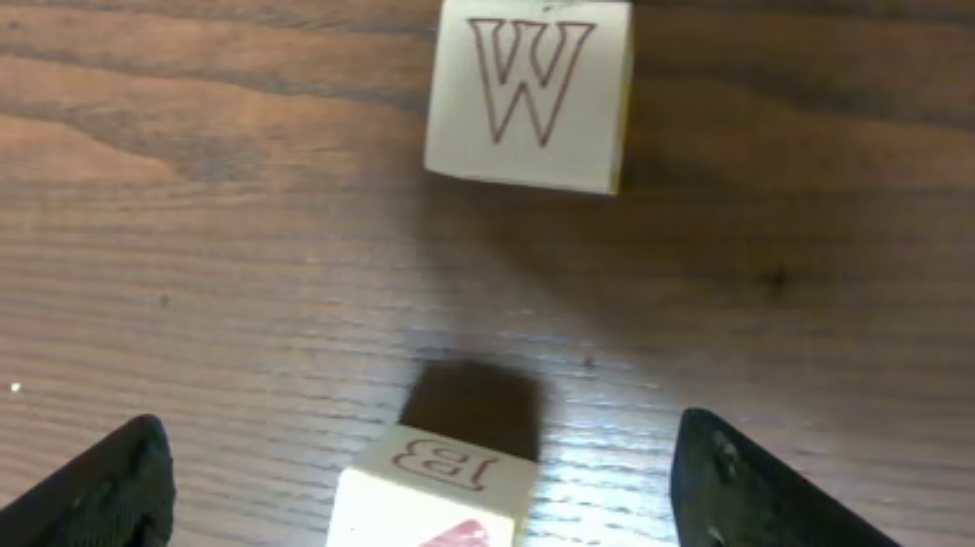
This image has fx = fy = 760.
- the white block located at (534, 52) aperture needed (cm): 3.1
- viewer distance to the white block located at (534, 52) (cm): 12.1
